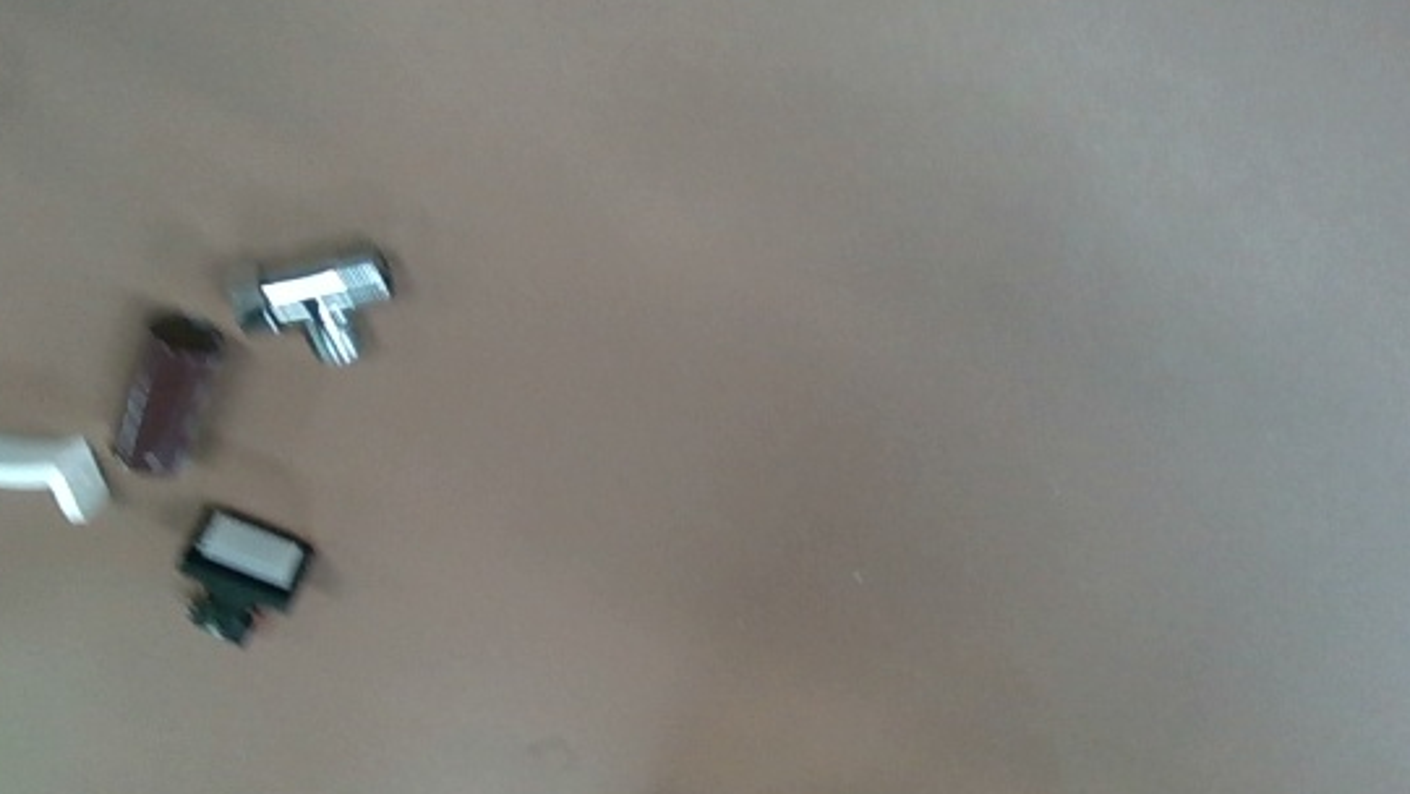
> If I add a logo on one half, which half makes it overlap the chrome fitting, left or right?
Left
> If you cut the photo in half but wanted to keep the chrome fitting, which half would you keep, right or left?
Left
